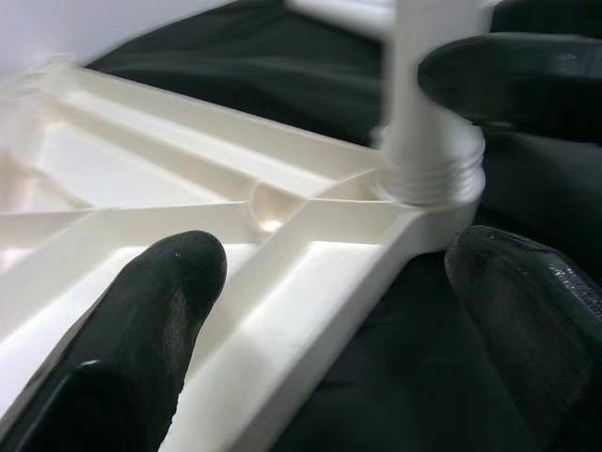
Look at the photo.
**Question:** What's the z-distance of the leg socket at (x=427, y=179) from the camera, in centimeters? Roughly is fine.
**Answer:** The leg socket at (x=427, y=179) sits about 16 centimeters away.

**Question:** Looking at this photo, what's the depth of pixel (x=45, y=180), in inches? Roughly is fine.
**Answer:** Its depth is about 10 inches.

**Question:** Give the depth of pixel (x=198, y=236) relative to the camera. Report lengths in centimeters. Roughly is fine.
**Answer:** Depth: 9 centimeters.

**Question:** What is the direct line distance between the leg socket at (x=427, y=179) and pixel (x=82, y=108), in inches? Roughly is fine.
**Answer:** My estimate is 11 inches.

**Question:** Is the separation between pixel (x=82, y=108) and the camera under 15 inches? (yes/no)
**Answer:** yes

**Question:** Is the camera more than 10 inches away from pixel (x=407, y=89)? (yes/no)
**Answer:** no

